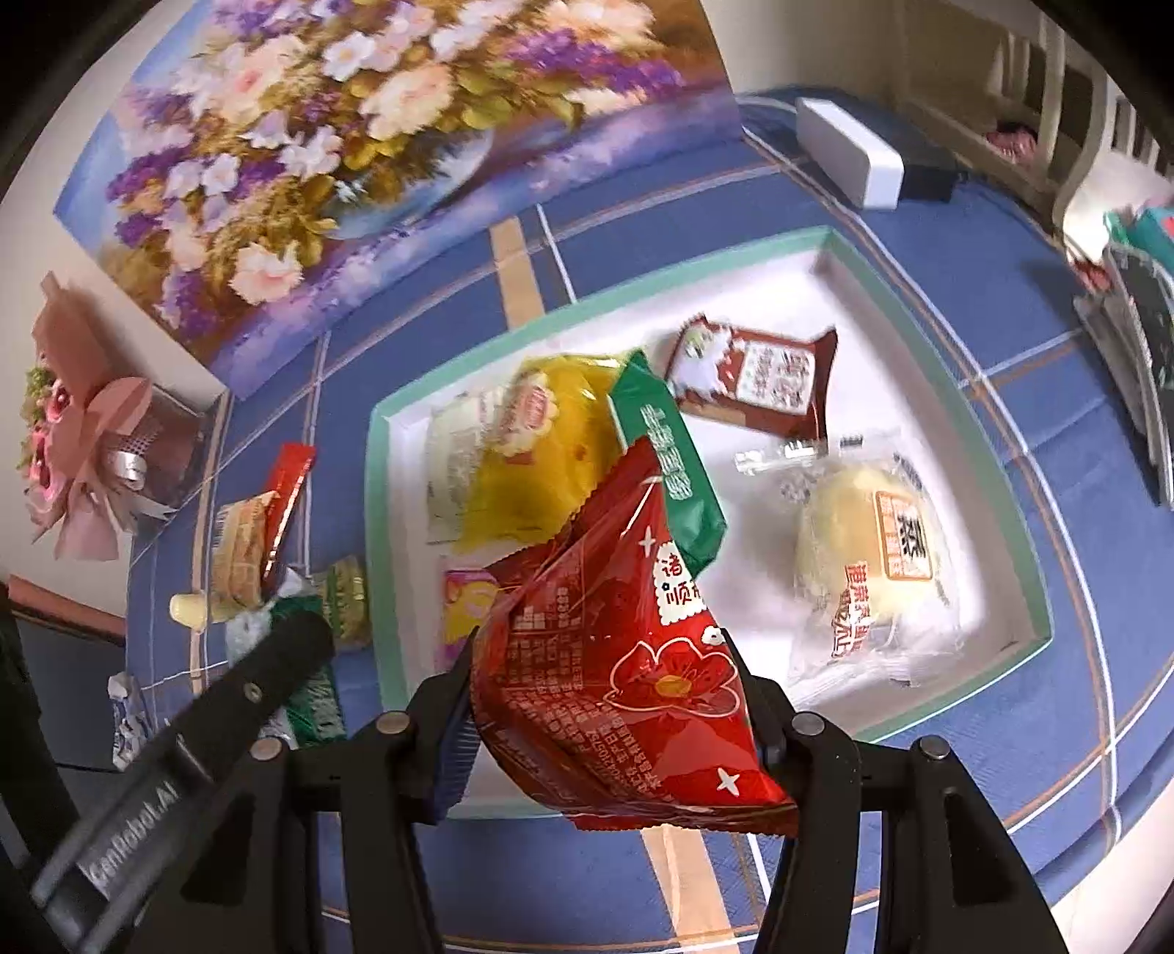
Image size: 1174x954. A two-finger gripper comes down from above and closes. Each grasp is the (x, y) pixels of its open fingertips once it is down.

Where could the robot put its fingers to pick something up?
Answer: [[765, 520], [911, 443]]

